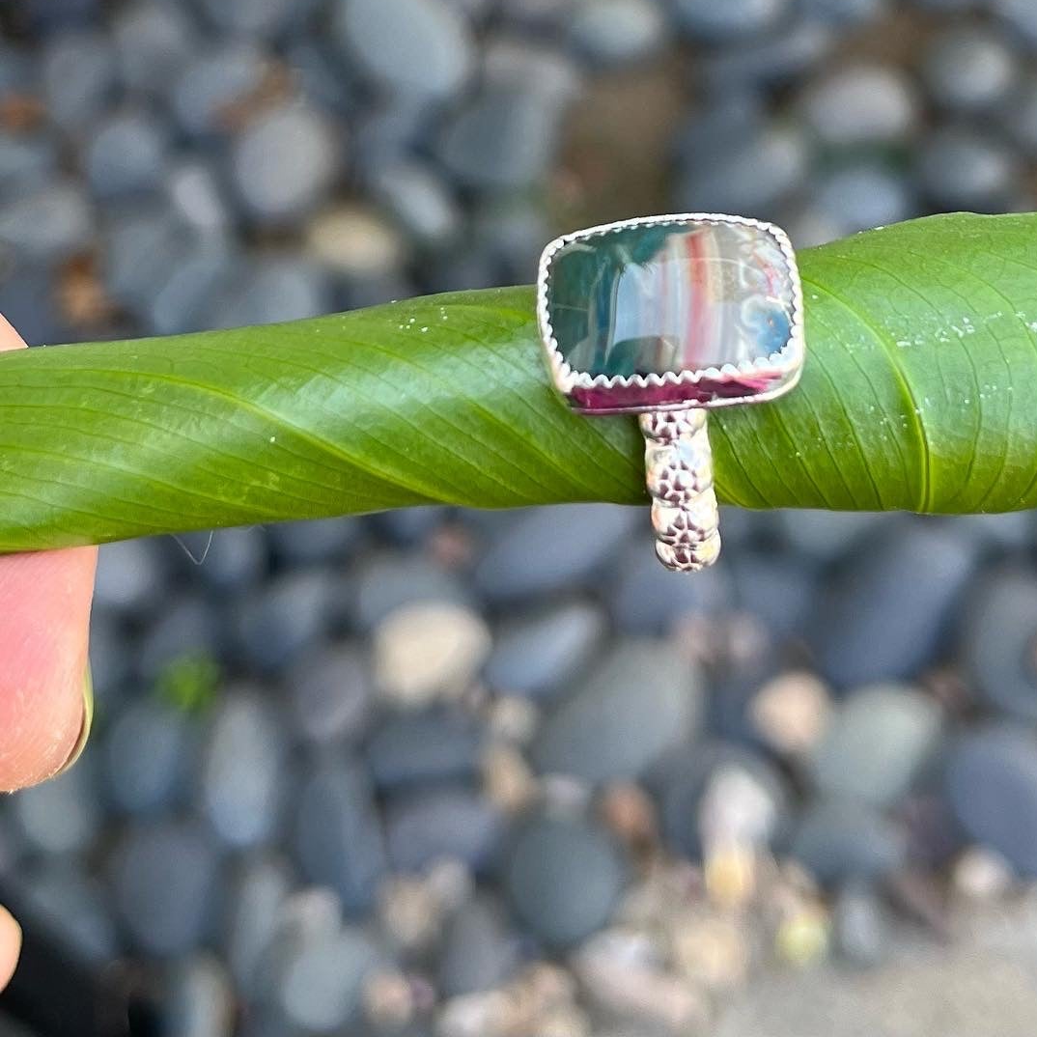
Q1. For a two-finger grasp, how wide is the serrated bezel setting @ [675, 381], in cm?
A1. 1.8 cm

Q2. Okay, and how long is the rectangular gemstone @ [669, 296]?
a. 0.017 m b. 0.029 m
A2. a

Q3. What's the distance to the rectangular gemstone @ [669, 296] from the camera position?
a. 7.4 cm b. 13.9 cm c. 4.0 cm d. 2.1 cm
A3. b

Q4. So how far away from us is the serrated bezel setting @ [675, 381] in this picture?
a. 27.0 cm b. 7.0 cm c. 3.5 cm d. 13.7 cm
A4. d

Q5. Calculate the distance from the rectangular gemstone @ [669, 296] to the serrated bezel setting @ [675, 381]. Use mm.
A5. 6 mm

